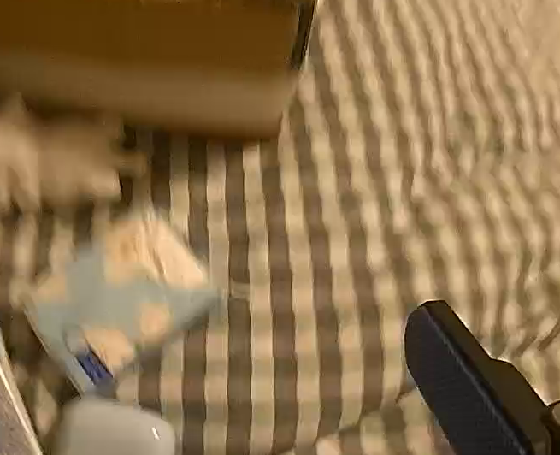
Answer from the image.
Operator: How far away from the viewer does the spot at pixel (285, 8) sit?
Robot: About 7.0 inches.
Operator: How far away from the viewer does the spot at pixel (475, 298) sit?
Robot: About 9.4 inches.
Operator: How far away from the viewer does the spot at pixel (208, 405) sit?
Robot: About 8.2 inches.
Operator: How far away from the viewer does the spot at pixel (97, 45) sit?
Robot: About 7.7 inches.
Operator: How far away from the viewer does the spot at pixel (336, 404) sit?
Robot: About 8.4 inches.
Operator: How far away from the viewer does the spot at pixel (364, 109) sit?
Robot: About 11.2 inches.
